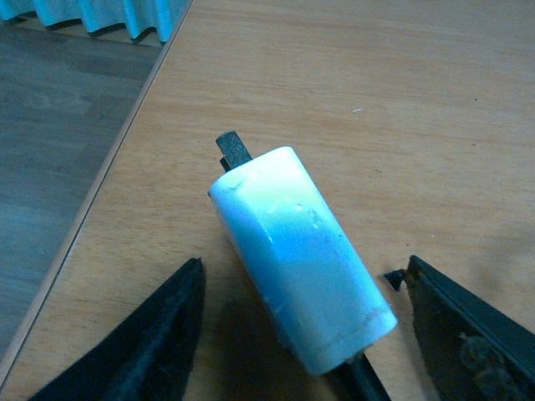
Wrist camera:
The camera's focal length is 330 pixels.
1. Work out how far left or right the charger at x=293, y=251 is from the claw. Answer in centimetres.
0.4 cm left
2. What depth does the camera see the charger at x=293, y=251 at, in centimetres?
8.2 cm
